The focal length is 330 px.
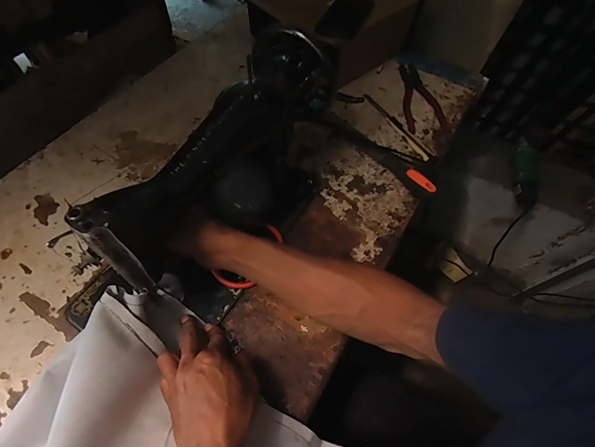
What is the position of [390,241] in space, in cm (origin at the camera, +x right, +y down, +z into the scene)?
(14.1, 2.7, 49.7)

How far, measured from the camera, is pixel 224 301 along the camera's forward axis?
0.440m

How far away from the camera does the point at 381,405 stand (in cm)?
55.9

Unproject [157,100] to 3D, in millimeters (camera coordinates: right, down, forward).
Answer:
(-267, -233, 622)

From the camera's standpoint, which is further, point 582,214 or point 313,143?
point 582,214

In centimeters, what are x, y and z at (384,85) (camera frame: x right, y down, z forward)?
(17.7, -28.2, 66.7)

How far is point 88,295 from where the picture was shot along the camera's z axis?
434 millimetres

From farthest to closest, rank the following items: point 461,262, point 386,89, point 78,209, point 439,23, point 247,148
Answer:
point 461,262 → point 439,23 → point 386,89 → point 247,148 → point 78,209

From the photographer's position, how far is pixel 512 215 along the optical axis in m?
1.095

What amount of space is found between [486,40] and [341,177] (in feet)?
1.566

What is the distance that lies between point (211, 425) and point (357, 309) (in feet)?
0.600

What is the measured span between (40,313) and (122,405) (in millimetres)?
198

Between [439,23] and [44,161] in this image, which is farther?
[439,23]

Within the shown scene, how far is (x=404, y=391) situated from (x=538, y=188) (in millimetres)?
892

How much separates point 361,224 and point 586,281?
0.961 m

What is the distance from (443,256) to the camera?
1.292 metres

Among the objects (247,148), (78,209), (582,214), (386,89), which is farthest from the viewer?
(582,214)

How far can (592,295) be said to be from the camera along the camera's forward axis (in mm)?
1023

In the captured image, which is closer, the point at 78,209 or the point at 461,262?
the point at 78,209

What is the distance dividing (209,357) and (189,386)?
3.1cm

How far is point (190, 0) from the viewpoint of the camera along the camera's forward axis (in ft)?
7.588

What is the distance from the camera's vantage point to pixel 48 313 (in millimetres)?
419

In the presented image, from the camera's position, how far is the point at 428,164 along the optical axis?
0.574 metres
